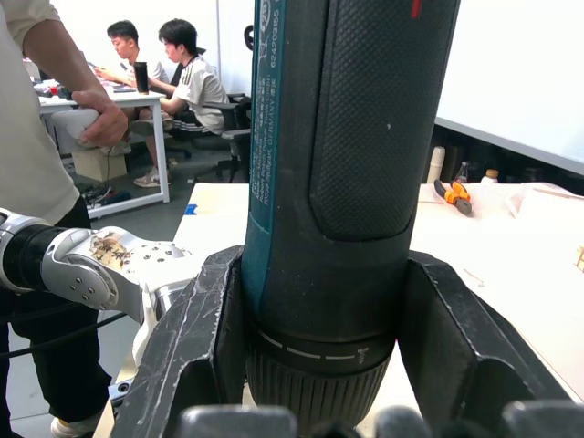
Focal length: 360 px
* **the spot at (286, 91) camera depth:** 6.1 cm
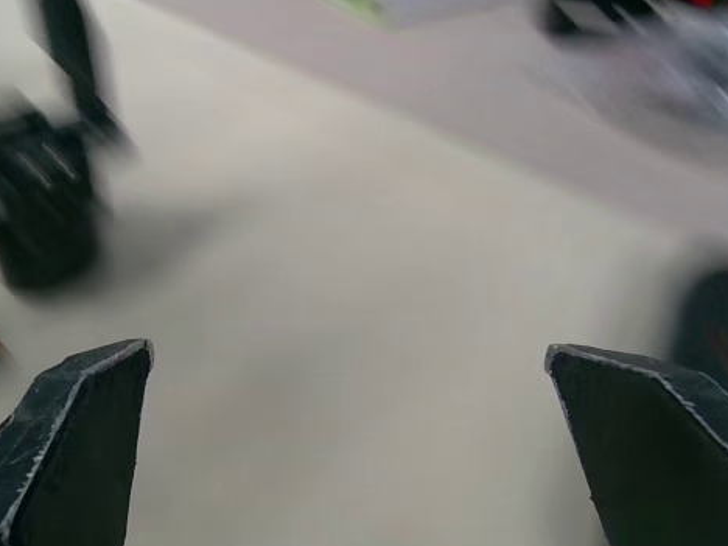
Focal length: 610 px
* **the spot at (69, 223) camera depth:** 22.5 cm
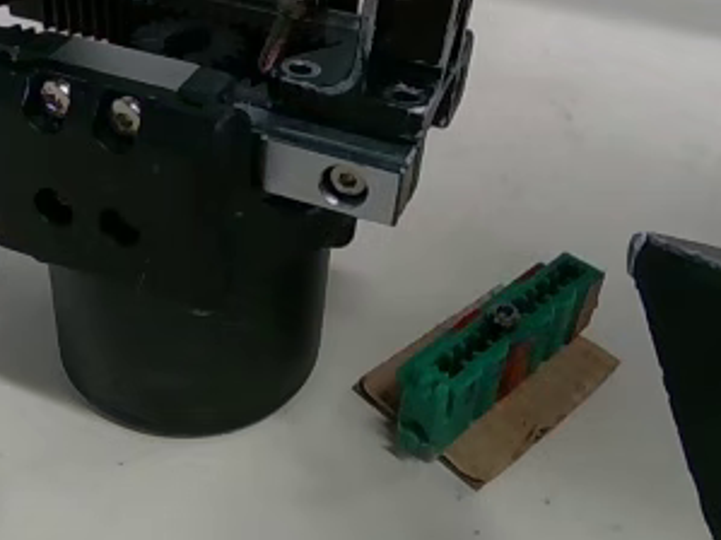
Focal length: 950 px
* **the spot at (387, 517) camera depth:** 15.4 cm
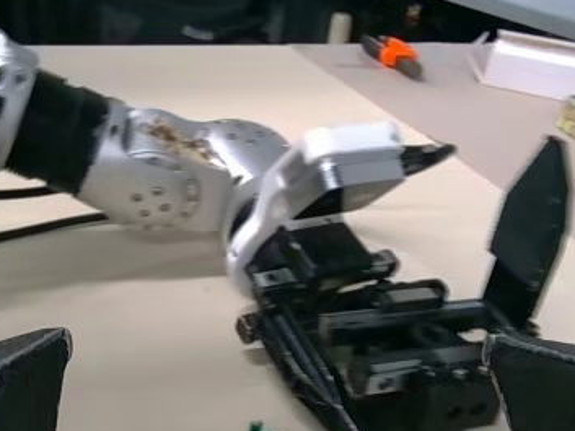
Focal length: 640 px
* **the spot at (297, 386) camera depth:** 25.7 cm
